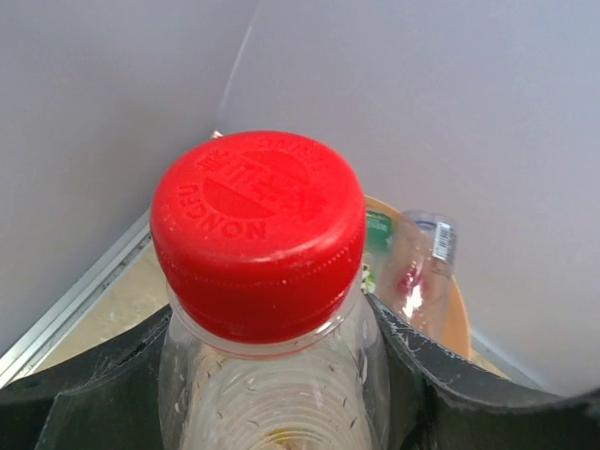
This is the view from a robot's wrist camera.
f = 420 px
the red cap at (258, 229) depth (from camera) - 8 centimetres
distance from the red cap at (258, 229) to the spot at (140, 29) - 27 centimetres
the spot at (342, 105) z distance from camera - 50 centimetres
